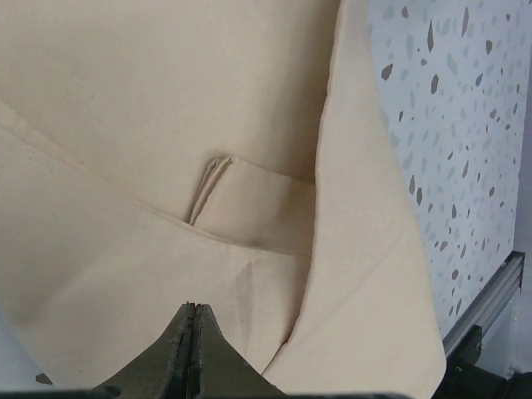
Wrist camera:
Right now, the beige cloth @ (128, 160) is 9.3 centimeters from the gripper tips.
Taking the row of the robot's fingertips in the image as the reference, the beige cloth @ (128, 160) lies above it.
